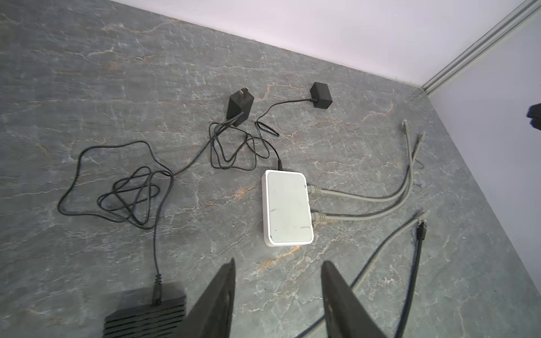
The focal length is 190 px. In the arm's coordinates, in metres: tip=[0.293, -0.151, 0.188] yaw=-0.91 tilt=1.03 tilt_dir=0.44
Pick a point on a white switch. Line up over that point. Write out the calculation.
White switch: at (288, 210)
Spot straight below the gripper: (222, 281)
Offset right in the image: about 0.081 m
Offset up in the image: about 0.085 m
Image right, in the arm's axes = (cos(yaw), sin(yaw)) = (cos(-0.91), sin(-0.91)) = (0.614, -0.790)
Image up, in the arm's axes = (-sin(yaw), cos(yaw)) = (0.790, 0.614)
Move = offset right * image right + offset up * image up = 0.081 * (0.614, -0.790) + 0.085 * (0.790, 0.614) = (0.117, -0.012) m
Goal = tip + move = (0.293, -0.151) + (0.117, -0.012) = (0.410, -0.163) m
Length of the move = sqrt(0.117^2 + (-0.012)^2) = 0.118 m
Lined up before the move (within 0.02 m)? 0.118 >= 0.02, so no
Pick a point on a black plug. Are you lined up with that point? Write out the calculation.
Black plug: at (420, 231)
Spot straight below the gripper: (222, 281)
Offset right in the image: about 0.371 m
Offset up in the image: about 0.079 m
Image right, in the arm's axes = (cos(yaw), sin(yaw)) = (cos(-0.91), sin(-0.91)) = (0.614, -0.790)
Image up, in the arm's axes = (-sin(yaw), cos(yaw)) = (0.790, 0.614)
Move = offset right * image right + offset up * image up = 0.371 * (0.614, -0.790) + 0.079 * (0.790, 0.614) = (0.290, -0.245) m
Goal = tip + move = (0.293, -0.151) + (0.290, -0.245) = (0.583, -0.396) m
Length of the move = sqrt(0.290^2 + (-0.245)^2) = 0.380 m
Lined up (within 0.02 m)? 0.380 >= 0.02, so no
